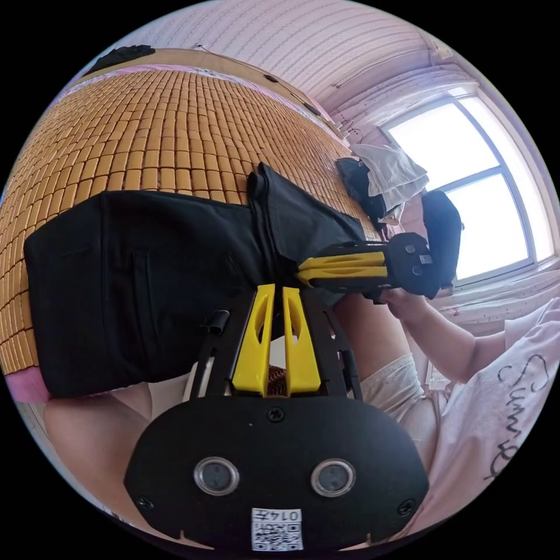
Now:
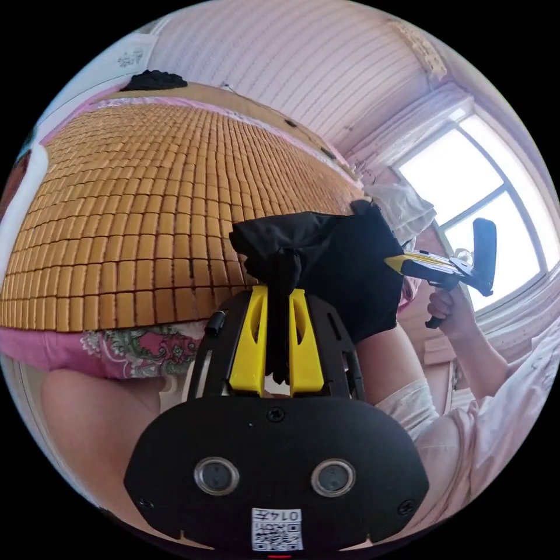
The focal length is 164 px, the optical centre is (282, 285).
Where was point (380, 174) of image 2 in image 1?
[368, 133]
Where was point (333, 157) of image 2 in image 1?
[317, 114]
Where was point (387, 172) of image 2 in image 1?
[376, 132]
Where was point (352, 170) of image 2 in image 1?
[338, 128]
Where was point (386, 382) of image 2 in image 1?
[372, 357]
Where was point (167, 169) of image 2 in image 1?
[117, 141]
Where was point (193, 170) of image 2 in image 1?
[147, 136]
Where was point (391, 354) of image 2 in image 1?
[377, 328]
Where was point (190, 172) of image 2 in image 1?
[144, 139]
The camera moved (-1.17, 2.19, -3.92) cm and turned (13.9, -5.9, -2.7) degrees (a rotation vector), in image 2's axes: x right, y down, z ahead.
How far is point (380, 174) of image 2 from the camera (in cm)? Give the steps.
Same point in image 1: (368, 133)
Lens distortion: too large to triangulate
Estimated depth ≈ 167.1 cm
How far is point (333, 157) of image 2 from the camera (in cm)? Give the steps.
Same point in image 1: (317, 114)
Lens distortion: too large to triangulate
Estimated depth ≈ 113.6 cm
